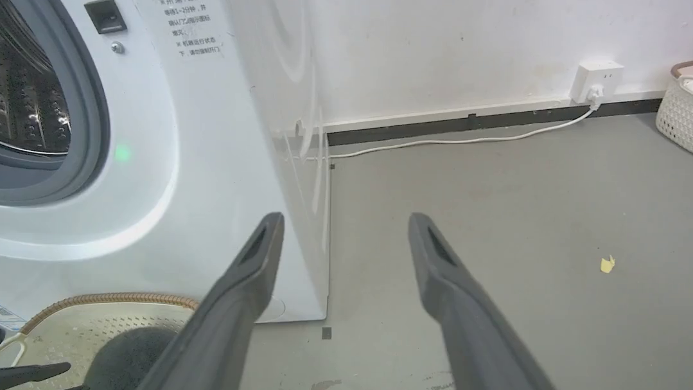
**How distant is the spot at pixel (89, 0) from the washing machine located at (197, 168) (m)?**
Straight line: 0.142 meters.

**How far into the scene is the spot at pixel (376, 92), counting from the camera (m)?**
Roughly 0.807 meters.

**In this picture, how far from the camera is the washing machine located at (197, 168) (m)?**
The washing machine located at (197, 168) sits about 0.287 meters away.

